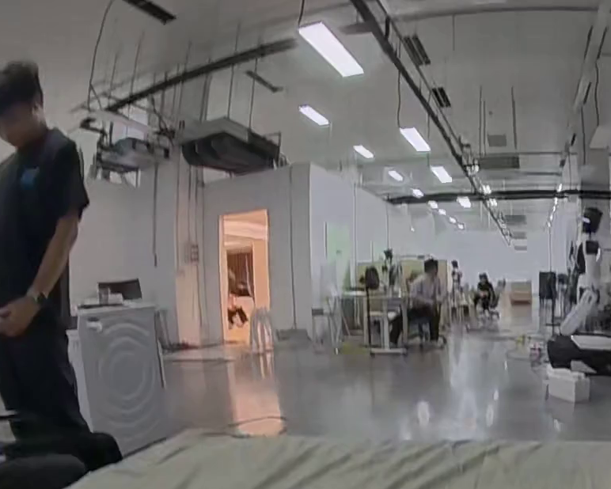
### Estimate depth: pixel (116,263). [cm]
731.9 cm

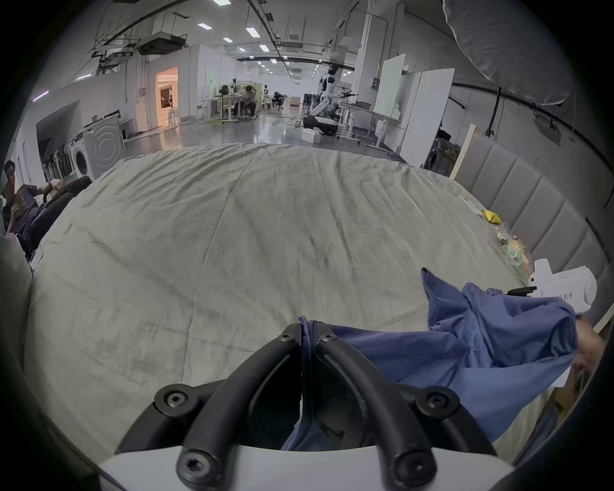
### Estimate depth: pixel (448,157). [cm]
306.9 cm

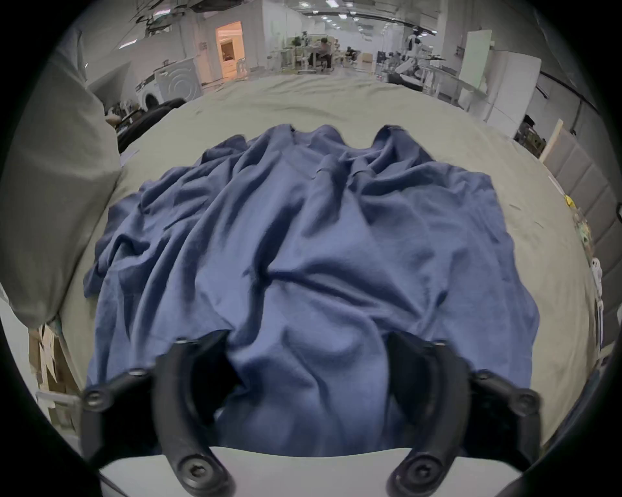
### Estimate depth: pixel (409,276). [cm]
14.2 cm

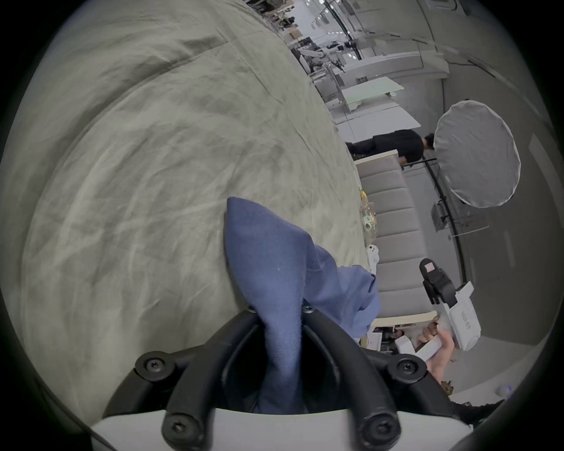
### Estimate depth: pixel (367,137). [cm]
232.4 cm

